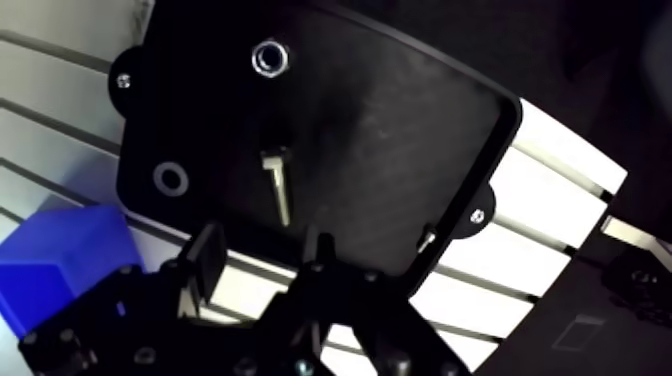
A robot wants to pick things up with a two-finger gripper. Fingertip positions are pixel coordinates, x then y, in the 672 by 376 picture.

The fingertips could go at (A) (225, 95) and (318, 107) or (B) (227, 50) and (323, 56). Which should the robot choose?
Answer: B

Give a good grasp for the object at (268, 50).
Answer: [[254, 23], [294, 88]]

